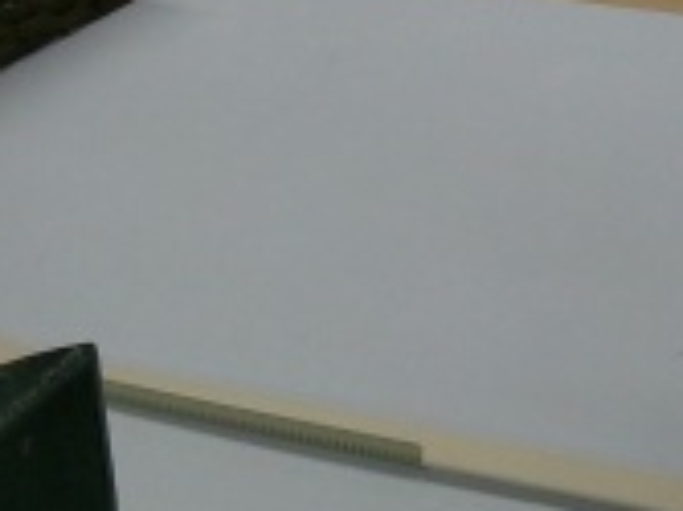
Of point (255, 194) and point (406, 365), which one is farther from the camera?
Point (255, 194) is the farther one.
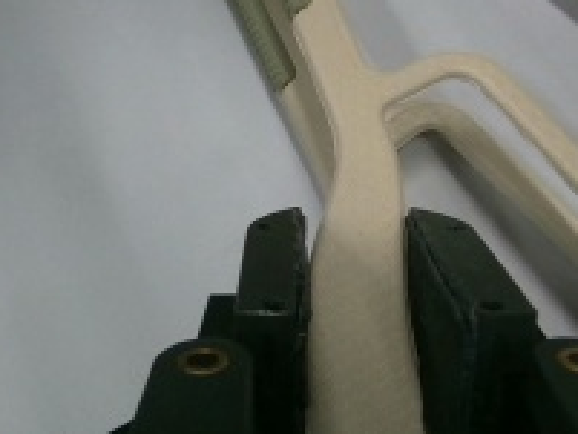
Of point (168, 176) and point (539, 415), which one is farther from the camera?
Point (168, 176) is the farther one.
